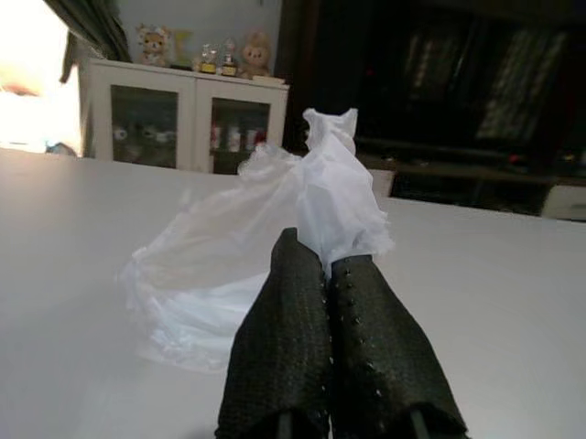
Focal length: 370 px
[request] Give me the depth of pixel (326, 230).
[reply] Its depth is about 9 cm.
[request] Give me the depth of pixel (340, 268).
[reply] Its depth is about 8 cm.
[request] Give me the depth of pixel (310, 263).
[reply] Its depth is about 8 cm.
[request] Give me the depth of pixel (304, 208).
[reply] Its depth is about 9 cm.
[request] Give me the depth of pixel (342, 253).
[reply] Its depth is about 8 cm.
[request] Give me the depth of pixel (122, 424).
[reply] Its depth is about 17 cm.
